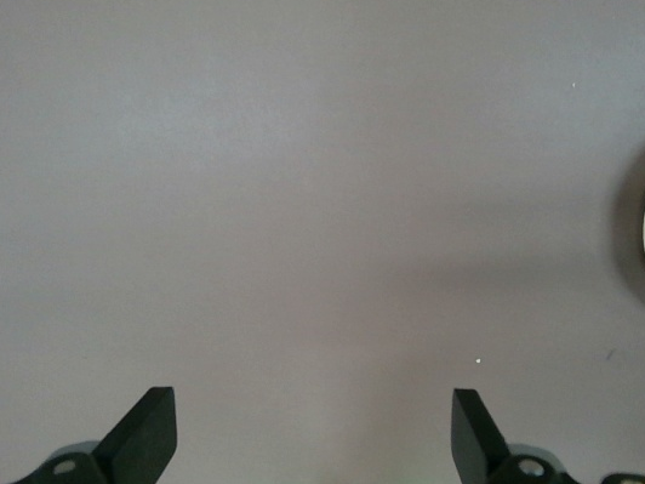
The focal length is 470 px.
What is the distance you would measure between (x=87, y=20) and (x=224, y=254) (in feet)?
1.15

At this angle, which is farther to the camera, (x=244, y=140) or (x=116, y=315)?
(x=116, y=315)

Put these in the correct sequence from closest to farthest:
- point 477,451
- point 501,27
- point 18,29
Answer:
1. point 477,451
2. point 501,27
3. point 18,29

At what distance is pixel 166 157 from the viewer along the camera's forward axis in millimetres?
643

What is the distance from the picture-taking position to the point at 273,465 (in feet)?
2.36

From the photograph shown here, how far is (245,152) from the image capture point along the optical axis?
63.4 centimetres

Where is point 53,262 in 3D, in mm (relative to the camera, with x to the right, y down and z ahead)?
(-383, 29, 684)

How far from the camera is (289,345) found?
0.68 m

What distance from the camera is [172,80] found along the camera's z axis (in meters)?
0.62

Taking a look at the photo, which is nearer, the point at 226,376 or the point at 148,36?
the point at 148,36

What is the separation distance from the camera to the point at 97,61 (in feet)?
2.06

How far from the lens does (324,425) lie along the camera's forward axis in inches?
27.64

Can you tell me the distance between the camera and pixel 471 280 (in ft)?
2.12

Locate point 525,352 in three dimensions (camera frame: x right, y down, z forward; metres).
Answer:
(0.291, 0.158, 0.659)

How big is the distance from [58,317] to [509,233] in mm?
655

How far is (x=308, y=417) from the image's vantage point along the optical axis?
701 mm

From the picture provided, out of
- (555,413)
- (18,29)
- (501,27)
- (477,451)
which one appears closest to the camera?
(477,451)

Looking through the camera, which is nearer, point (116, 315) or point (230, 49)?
point (230, 49)

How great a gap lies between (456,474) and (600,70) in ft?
1.99

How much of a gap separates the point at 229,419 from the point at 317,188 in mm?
370

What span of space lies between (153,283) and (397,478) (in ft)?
1.53

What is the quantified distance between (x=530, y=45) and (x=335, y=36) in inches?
9.81

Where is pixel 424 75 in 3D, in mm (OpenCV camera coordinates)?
(132, -214, 598)
